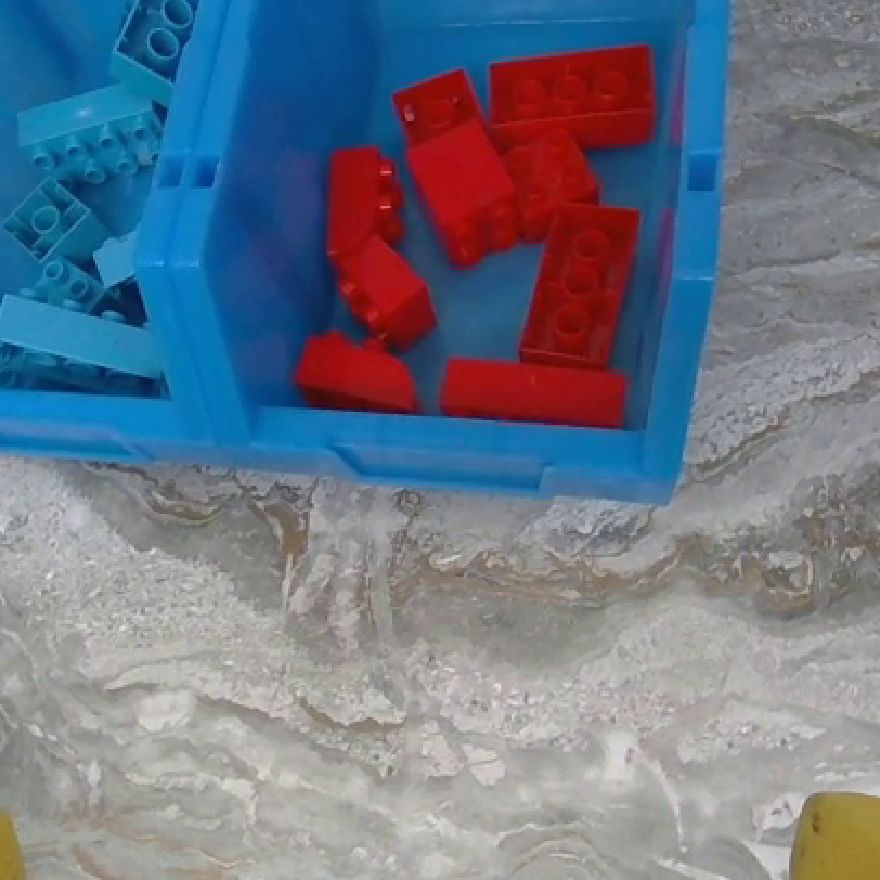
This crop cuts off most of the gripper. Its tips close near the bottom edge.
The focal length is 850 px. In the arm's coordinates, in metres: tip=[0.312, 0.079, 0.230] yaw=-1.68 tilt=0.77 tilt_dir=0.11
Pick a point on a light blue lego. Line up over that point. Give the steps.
Light blue lego: pixel (98, 135)
Spot straight below the gripper: (535, 804)
Offset right in the image: about -0.168 m
Offset up in the image: about 0.280 m
Image right, in the arm's axes = (cos(yaw), sin(yaw)) = (cos(-1.68), sin(-1.68)) = (-0.109, -0.994)
Image up, in the arm's axes = (-sin(yaw), cos(yaw)) = (0.994, -0.109)
Move = offset right * image right + offset up * image up = -0.168 * (-0.109, -0.994) + 0.280 * (0.994, -0.109) = (0.297, 0.136) m
Target = tip + move = (0.312, 0.079) + (0.297, 0.136) = (0.609, 0.215) m
Distance to move = sqrt(0.297^2 + 0.136^2) = 0.327 m
Lined up before the move (within 0.02 m)? 0.327 >= 0.02, so no
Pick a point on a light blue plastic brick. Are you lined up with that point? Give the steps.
Light blue plastic brick: pixel (55, 226)
Spot straight below the gripper: (535, 804)
Offset right in the image: about -0.190 m
Offset up in the image: about 0.243 m
Image right, in the arm's axes = (cos(yaw), sin(yaw)) = (cos(-1.68), sin(-1.68)) = (-0.109, -0.994)
Image up, in the arm's axes = (-sin(yaw), cos(yaw)) = (0.994, -0.109)
Move = offset right * image right + offset up * image up = -0.190 * (-0.109, -0.994) + 0.243 * (0.994, -0.109) = (0.262, 0.162) m
Target = tip + move = (0.312, 0.079) + (0.262, 0.162) = (0.574, 0.241) m
Distance to move = sqrt(0.262^2 + 0.162^2) = 0.308 m
Lined up (within 0.02 m)? 0.308 >= 0.02, so no
